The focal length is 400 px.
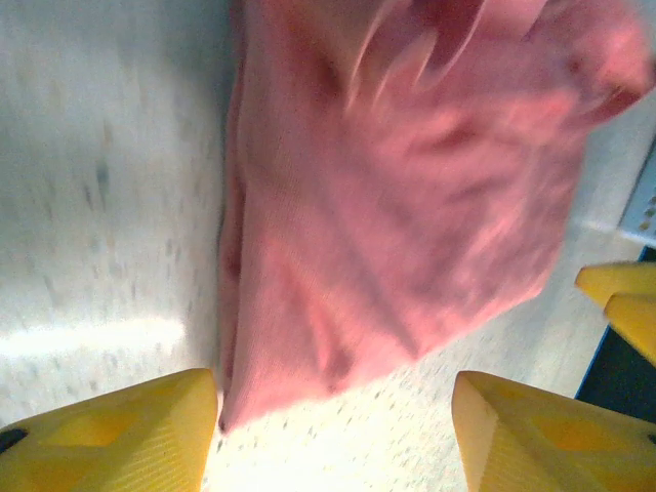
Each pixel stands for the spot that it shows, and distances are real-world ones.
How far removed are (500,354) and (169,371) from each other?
0.983 ft

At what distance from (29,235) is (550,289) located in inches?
15.82

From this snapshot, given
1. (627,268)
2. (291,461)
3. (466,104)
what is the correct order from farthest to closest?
(627,268) > (291,461) > (466,104)

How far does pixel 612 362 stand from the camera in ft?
2.143

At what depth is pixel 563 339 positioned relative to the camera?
1.536 feet

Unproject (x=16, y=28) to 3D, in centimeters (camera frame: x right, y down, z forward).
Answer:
(-7.0, -4.9, 8.8)

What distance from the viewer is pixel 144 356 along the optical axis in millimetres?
135

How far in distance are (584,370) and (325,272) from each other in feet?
2.093

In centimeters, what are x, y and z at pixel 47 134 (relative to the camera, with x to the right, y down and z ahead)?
(-7.0, -2.8, 9.8)

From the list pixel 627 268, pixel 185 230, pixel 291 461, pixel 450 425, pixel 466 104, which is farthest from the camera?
pixel 450 425

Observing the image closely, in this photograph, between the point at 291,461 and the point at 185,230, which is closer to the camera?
the point at 185,230

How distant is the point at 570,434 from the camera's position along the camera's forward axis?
0.231 ft

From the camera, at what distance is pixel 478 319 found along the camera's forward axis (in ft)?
0.700

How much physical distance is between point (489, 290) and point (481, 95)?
0.104 metres

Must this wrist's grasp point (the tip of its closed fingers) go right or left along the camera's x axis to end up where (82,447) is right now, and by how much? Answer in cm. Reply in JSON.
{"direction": "left", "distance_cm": 3.8}

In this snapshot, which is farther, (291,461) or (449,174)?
(291,461)

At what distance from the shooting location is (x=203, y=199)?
0.130 meters

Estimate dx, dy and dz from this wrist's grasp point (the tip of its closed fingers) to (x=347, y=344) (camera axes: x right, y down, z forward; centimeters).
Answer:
(0.6, 0.3, 5.8)

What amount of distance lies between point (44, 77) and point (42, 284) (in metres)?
0.054

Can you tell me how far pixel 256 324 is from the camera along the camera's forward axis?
134 mm

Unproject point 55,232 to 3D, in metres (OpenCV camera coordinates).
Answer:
(-0.073, -0.004, 0.106)

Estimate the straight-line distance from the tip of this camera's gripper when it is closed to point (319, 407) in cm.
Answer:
12.6

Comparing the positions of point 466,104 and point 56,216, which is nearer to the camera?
point 56,216

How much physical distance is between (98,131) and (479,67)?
5.44 inches

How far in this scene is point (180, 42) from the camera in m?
0.110

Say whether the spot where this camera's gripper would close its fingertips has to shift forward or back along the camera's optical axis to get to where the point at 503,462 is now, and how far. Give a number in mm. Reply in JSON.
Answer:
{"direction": "back", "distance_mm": 25}

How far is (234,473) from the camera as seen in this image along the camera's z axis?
0.185 metres
